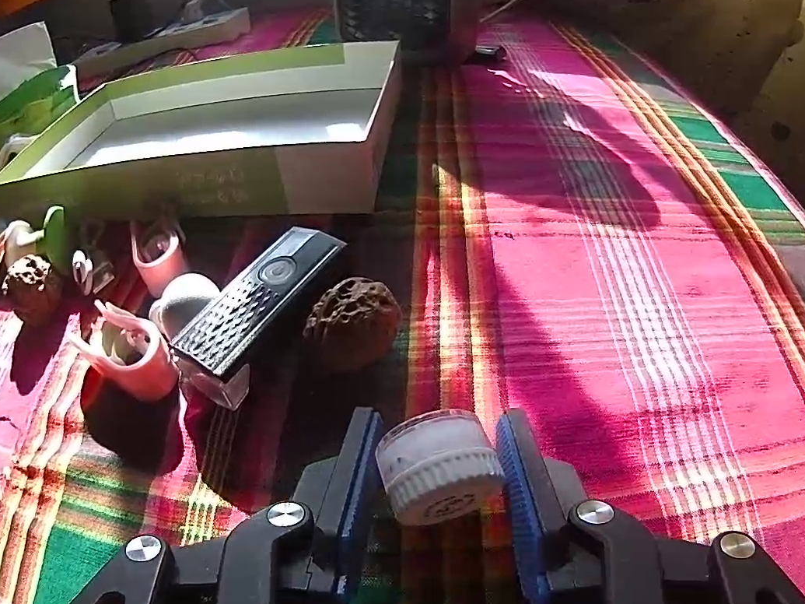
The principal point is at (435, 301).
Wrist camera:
Input: I need the 3D location of the black remote in the camera's coordinate frame (x right, y down, z forward). What is it in inches?
Output: (-2.0, 0.1, 5.3)
Input: Measured from the camera, what are the coordinates of the small white ribbed jar along x right, y down, z forward? Please use inches.
Output: (0.1, 1.4, 3.8)
